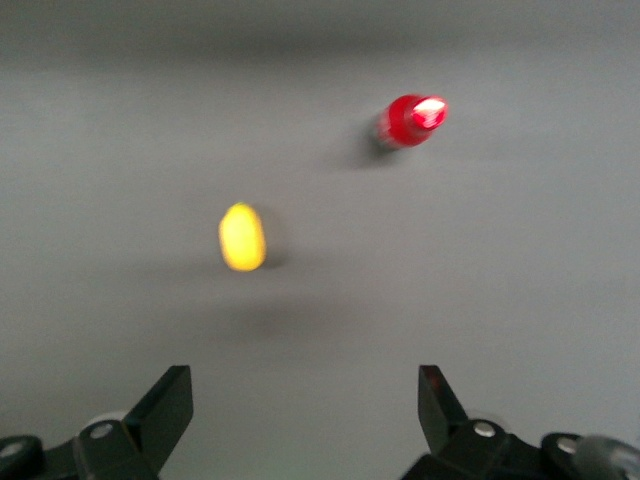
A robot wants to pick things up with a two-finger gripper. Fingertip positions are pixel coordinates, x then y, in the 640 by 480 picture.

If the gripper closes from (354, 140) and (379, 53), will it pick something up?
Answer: No

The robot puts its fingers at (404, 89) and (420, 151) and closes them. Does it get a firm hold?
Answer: Yes

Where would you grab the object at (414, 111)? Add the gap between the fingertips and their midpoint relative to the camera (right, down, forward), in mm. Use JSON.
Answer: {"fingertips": [[402, 91], [423, 150]], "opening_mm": 54, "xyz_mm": [79, -106, 342]}

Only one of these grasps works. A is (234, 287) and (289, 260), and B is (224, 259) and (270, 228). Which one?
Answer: B

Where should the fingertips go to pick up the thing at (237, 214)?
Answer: [[218, 240], [269, 233]]

